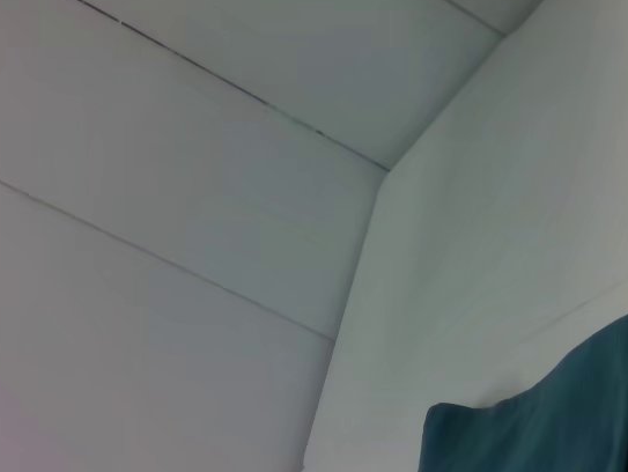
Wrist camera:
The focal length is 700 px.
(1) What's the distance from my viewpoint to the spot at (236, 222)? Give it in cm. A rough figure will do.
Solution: approximately 116 centimeters
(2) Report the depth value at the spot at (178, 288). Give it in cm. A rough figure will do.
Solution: approximately 107 centimeters
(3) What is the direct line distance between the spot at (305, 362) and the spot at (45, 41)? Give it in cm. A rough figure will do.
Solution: approximately 65 centimeters
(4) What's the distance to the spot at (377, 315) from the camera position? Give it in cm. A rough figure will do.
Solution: approximately 100 centimeters
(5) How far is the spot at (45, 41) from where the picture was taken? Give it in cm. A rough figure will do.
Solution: approximately 113 centimeters
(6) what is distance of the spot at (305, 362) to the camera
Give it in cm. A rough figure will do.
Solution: approximately 111 centimeters
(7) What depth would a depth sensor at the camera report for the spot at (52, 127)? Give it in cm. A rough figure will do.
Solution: approximately 109 centimeters
